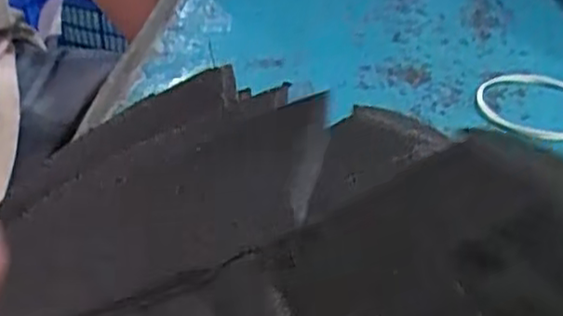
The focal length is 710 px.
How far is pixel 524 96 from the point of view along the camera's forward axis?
1.233ft

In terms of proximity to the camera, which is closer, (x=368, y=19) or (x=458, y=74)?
(x=458, y=74)

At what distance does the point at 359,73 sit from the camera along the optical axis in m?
0.382

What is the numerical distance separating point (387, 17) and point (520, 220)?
30.9 centimetres

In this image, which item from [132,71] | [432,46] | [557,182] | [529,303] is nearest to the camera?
[529,303]

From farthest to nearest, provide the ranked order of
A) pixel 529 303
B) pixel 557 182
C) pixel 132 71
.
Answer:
pixel 132 71, pixel 557 182, pixel 529 303

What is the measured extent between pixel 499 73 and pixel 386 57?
0.062 m

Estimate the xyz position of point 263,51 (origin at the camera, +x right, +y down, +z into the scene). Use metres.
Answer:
(-0.010, -0.057, 0.382)

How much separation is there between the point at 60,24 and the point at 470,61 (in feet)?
3.491

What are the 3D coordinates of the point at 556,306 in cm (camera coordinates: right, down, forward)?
(5.0, 2.7, 13.2)

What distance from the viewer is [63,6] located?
4.098 ft

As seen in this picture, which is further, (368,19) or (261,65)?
(368,19)

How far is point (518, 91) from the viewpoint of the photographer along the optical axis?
37.9 cm

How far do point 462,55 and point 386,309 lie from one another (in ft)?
0.952

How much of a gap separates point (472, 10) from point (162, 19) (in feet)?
0.623

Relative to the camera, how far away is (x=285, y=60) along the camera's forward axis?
38.8 centimetres

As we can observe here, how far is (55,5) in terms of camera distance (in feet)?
4.028

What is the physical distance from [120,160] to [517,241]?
0.137m

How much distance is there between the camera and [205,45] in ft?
1.307

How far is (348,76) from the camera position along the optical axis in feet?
1.233

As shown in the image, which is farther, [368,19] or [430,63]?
[368,19]

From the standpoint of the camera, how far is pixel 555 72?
0.402 meters

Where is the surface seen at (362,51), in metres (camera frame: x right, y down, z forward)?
(0.046, -0.060, 0.405)
